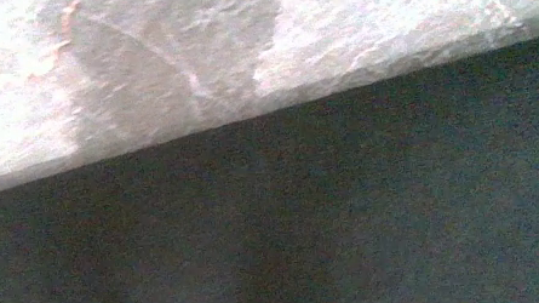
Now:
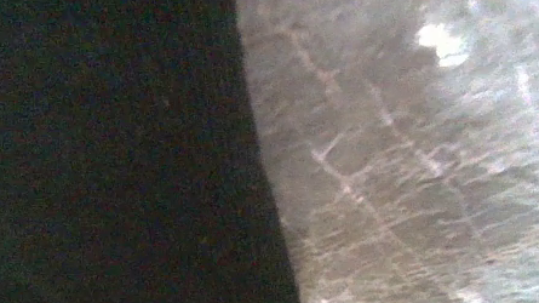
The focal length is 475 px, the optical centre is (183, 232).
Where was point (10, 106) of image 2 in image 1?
out of view
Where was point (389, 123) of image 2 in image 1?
out of view
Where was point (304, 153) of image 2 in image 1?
out of view
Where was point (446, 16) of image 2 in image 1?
out of view
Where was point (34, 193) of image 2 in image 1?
out of view
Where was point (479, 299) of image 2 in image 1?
out of view
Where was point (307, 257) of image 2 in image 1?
out of view
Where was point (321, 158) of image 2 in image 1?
out of view
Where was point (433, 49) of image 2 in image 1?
out of view
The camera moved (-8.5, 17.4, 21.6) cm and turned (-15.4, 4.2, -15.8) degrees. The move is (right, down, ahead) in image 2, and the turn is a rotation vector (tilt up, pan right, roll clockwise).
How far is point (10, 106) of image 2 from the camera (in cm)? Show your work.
Match in image 1: out of view, so can't triangulate
Depth ≈ 6.0 cm
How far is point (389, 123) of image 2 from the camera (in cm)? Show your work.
Match in image 1: out of view, so can't triangulate
Depth ≈ 5.7 cm
